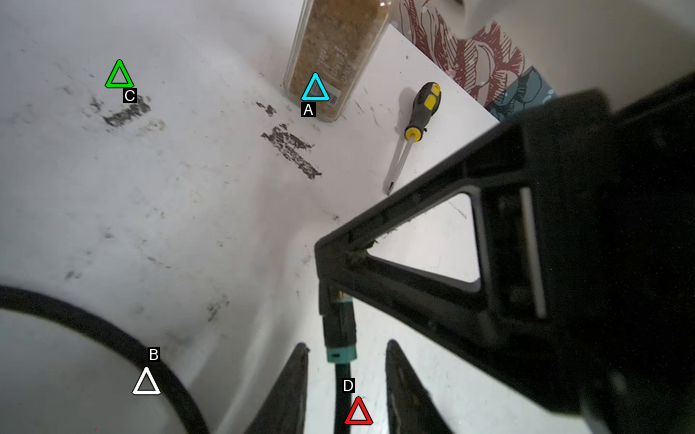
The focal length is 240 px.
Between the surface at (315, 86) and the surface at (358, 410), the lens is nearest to the surface at (358, 410).
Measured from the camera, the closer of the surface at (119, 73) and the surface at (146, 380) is the surface at (146, 380).
